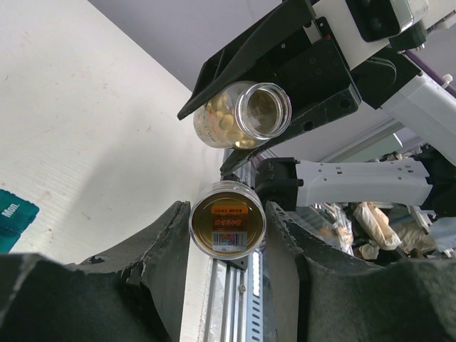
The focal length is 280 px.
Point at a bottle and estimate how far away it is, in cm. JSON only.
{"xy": [249, 114], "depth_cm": 17.9}
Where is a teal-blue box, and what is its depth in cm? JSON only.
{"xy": [18, 213], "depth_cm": 25.1}
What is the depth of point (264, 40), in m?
0.20
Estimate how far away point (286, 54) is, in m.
0.23
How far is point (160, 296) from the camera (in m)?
0.09
